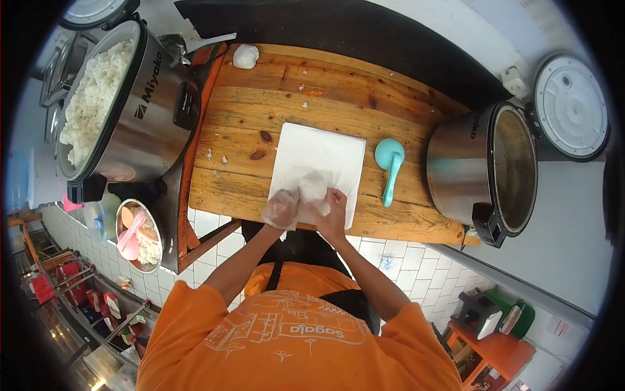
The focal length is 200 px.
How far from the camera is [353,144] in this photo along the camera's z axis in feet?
1.92

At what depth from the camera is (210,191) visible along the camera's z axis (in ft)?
1.79

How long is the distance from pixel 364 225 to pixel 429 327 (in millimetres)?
398

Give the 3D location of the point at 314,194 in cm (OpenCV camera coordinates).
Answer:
(0.1, -0.3, 50.5)

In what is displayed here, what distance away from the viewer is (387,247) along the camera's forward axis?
140.3cm

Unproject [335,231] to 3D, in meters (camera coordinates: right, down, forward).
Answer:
(0.049, 0.087, 0.471)

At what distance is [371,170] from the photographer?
2.005 ft

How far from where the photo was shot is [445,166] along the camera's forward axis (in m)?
0.46

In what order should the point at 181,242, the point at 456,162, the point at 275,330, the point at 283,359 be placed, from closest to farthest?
1. the point at 283,359
2. the point at 275,330
3. the point at 456,162
4. the point at 181,242

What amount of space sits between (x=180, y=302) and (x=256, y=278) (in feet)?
0.89

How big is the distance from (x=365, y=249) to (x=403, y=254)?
32.1 centimetres

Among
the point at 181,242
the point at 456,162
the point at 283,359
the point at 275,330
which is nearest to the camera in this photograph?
the point at 283,359

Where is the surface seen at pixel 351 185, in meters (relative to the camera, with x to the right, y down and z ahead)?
(0.113, -0.031, 0.600)

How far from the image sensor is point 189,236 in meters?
0.57

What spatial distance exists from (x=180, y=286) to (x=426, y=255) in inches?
66.50

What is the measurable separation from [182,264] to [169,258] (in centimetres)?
5.7

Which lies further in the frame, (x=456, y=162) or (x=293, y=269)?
(x=293, y=269)

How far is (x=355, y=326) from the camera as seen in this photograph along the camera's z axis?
0.28 m

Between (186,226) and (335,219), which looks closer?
(335,219)

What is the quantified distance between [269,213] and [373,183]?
335mm

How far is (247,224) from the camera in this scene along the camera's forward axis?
1094 mm

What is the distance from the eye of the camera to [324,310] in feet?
1.09

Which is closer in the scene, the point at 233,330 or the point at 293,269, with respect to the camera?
the point at 233,330
